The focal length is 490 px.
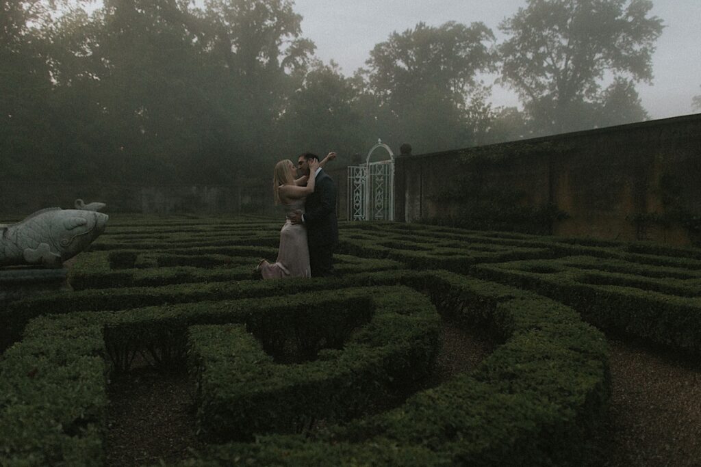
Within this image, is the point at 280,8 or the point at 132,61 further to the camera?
the point at 280,8

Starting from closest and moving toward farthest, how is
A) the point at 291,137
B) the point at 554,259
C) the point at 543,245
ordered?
the point at 554,259, the point at 543,245, the point at 291,137

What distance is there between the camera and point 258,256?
8.34 metres

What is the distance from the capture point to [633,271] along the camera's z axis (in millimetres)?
6246

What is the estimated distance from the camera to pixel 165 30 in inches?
1041

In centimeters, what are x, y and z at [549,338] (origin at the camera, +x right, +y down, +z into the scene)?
(139, 74, 340)

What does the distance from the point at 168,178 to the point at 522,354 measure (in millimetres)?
27066

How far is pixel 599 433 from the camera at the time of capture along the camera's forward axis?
117 inches

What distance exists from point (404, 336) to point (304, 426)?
1.06 m

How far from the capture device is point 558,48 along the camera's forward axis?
155ft

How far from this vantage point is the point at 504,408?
2.29 m

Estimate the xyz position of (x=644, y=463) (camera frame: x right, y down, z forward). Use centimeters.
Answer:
(161, 127, 267)

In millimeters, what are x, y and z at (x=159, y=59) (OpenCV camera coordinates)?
(-10362, -9451, 26438)

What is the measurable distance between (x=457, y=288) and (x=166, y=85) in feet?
81.1

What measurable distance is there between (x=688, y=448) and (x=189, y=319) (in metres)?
3.49

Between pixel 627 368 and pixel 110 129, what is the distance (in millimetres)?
26218

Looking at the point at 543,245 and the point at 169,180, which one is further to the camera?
the point at 169,180

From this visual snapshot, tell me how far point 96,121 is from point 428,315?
25.2 metres

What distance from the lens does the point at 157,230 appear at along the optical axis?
11.6m

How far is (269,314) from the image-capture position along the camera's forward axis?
4184mm

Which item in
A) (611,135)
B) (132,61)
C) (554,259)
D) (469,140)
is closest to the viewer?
(554,259)

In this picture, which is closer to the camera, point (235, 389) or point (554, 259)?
point (235, 389)

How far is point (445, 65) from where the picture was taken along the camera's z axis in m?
47.8
